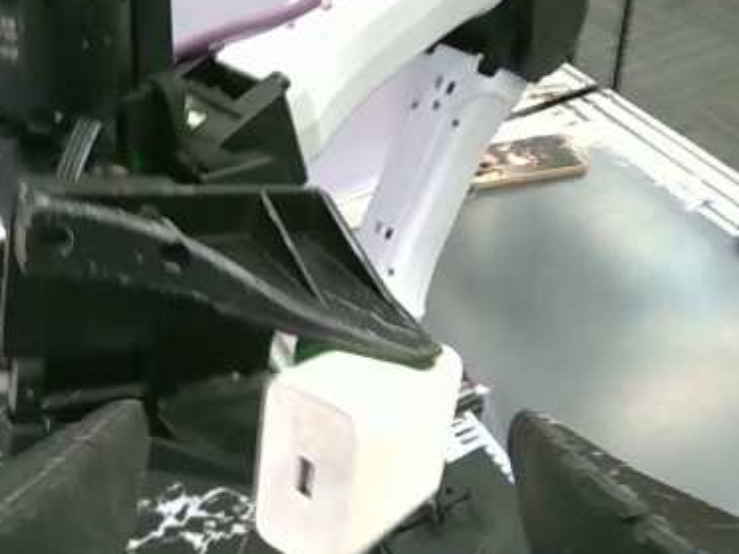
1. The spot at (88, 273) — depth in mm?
218
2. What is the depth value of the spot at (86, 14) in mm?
271
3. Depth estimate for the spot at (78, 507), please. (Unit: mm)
107
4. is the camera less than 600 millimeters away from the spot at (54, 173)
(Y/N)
Y.
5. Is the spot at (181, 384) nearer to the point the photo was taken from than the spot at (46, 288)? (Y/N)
N.
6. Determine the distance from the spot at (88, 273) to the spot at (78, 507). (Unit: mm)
122
